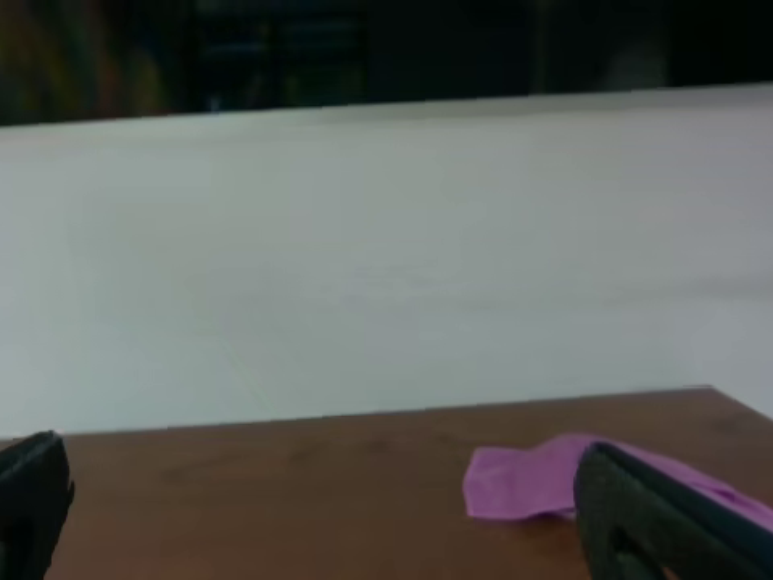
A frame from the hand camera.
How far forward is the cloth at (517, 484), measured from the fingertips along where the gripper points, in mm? Still 282 millimeters.
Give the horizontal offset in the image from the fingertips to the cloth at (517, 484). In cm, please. From here, 17.9 centimeters right.
